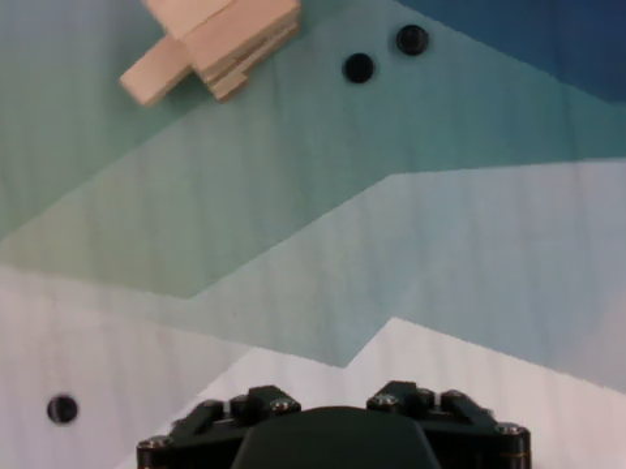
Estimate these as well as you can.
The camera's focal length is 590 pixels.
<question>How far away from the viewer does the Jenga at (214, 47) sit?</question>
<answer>15.2 inches</answer>
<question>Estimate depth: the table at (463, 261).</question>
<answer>17.5 inches</answer>
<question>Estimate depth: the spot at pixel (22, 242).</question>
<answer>17.7 inches</answer>
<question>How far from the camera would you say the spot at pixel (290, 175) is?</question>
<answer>17.5 inches</answer>
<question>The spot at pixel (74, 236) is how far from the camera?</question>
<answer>17.6 inches</answer>
